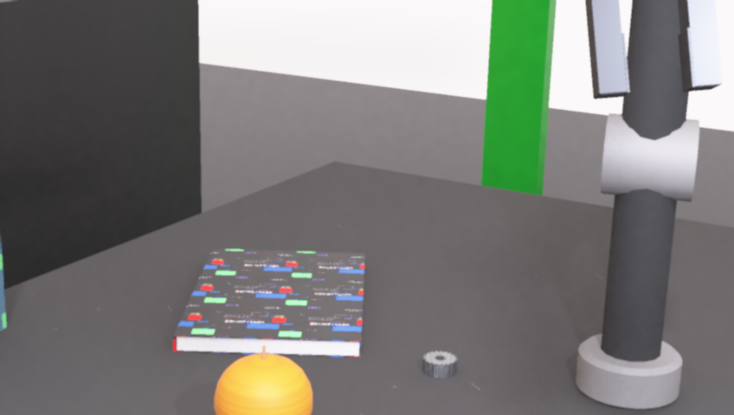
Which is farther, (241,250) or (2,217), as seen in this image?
(2,217)

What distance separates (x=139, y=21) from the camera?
156.9 centimetres

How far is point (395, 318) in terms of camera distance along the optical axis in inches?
41.45

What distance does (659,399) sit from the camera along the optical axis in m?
0.882

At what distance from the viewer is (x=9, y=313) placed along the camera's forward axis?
3.410 feet

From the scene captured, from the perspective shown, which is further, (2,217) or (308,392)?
(2,217)

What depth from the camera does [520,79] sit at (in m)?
2.108

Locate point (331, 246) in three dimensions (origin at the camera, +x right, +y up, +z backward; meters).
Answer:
(-0.039, -0.043, -1.247)

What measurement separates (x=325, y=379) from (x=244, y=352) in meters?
0.083

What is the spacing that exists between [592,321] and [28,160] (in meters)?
0.745

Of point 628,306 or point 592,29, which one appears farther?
point 628,306

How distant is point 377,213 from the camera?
4.507ft

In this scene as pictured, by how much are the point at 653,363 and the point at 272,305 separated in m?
0.341

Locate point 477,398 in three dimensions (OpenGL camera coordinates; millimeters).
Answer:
(86, -148, -899)

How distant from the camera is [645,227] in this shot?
85.7cm

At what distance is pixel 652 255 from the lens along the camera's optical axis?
2.831 ft

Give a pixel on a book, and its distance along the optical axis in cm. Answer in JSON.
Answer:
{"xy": [275, 304], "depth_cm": 103.6}
